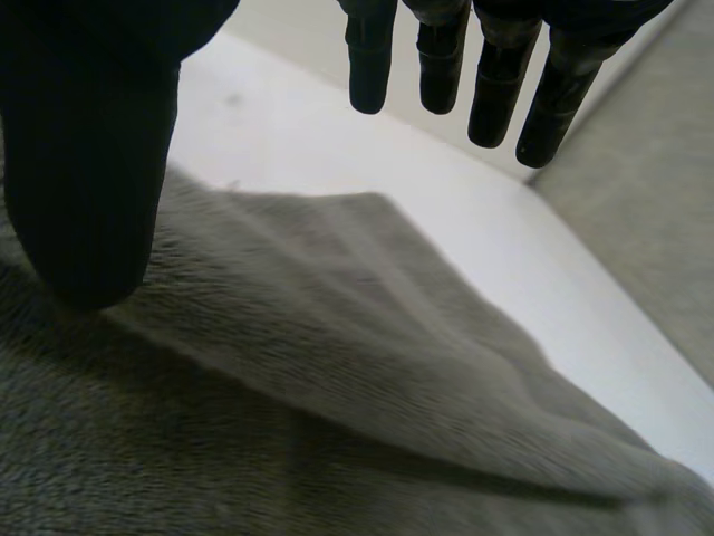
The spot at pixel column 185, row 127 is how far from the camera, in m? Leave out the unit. 0.384
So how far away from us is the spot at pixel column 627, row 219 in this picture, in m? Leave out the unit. 0.652
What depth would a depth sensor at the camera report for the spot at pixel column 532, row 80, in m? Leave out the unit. 0.708
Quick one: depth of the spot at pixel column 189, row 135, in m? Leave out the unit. 0.377
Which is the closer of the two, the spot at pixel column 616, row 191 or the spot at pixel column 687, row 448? spot at pixel column 687, row 448
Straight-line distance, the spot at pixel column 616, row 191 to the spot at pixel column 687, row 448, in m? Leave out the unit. 0.433
